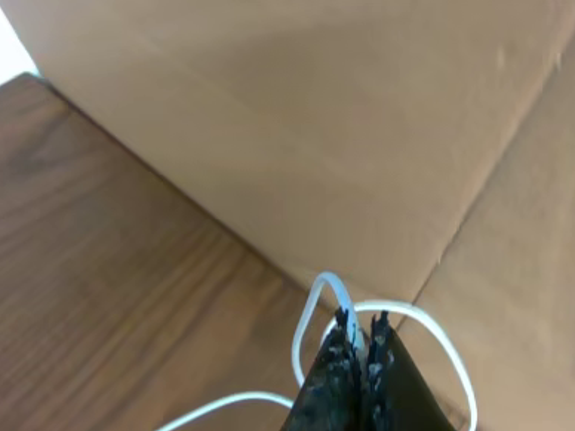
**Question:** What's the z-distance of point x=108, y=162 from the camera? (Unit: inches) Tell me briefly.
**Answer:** The distance between the lens and point x=108, y=162 is 17.1 inches.

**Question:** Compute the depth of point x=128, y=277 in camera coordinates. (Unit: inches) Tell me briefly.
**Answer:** The depth of point x=128, y=277 is 14.9 inches.

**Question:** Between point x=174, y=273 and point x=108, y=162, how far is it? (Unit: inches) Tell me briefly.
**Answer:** The distance separating point x=108, y=162 and point x=174, y=273 is roughly 4.9 inches.

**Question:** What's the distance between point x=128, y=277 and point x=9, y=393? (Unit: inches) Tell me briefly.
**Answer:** The distance separating point x=128, y=277 and point x=9, y=393 is roughly 3.9 inches.

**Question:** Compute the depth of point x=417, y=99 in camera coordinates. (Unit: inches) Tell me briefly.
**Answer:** From the lens, point x=417, y=99 is about 6.5 inches away.

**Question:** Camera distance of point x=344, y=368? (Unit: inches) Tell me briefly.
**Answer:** Seen from the camera, point x=344, y=368 lies at a depth of 3.2 inches.

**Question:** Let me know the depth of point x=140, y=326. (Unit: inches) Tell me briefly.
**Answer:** Along the camera's viewing axis, point x=140, y=326 is 14.1 inches out.

